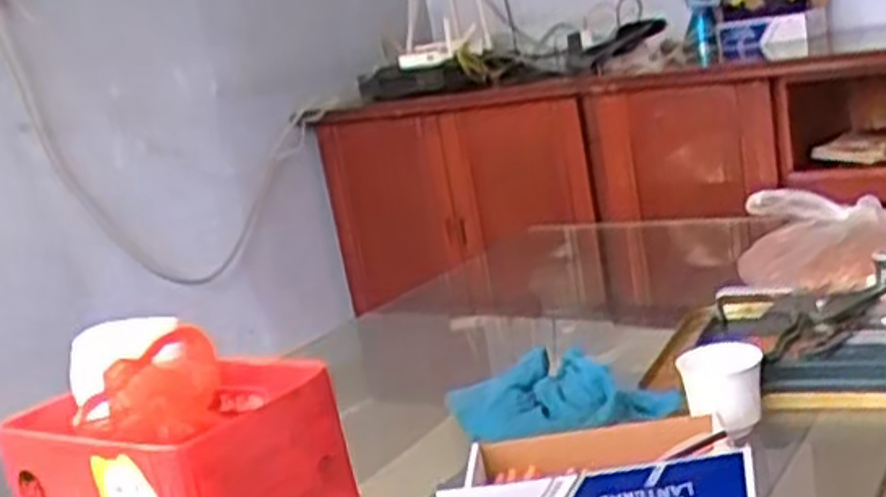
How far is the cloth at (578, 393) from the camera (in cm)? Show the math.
Edges: (458, 424), (680, 393)
Physical size ≈ 21.2 cm
Apparent size = √((680 - 458)² + (424 - 393)²) = 224 px
Focal length ≈ 1050 px
Depth = focal length × physical size / apparent size = 1050 × 21.2 / 224 = 99.4 cm
